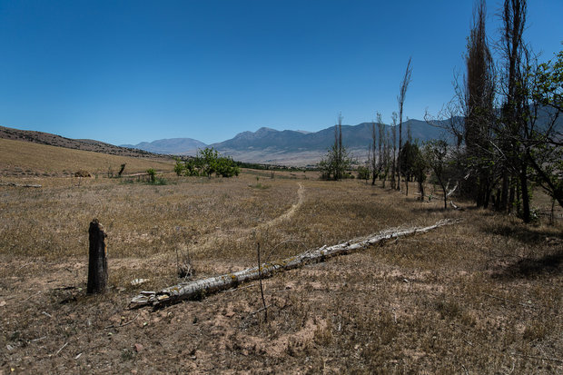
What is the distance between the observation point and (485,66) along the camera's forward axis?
21344mm

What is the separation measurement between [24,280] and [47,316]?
8.78 ft

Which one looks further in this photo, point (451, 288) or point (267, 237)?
point (267, 237)

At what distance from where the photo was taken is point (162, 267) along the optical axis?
8.43m

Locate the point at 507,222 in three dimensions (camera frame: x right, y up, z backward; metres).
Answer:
(11.67, -1.83, -14.20)

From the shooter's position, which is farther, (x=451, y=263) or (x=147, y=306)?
(x=451, y=263)

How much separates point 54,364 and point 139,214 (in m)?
12.4

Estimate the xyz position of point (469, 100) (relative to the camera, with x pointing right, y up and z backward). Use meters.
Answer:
(14.09, 6.55, -20.62)

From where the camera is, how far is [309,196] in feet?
89.9

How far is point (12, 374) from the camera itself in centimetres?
399

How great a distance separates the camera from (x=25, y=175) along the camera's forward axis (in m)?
38.3

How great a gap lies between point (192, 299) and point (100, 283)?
7.08ft

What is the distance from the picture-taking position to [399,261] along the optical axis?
954cm

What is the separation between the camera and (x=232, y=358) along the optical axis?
4570 mm

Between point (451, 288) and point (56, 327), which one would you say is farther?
point (451, 288)

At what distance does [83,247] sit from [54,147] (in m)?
84.7

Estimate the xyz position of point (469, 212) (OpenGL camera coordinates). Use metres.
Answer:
(12.21, -1.66, -17.88)

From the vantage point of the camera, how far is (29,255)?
359 inches

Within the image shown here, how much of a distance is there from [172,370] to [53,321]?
118 inches

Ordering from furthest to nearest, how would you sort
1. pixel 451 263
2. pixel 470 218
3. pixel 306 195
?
1. pixel 306 195
2. pixel 470 218
3. pixel 451 263

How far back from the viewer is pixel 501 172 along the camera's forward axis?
14523mm

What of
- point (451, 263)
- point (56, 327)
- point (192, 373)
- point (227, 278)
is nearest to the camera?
point (192, 373)

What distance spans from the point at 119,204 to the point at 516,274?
20.6m
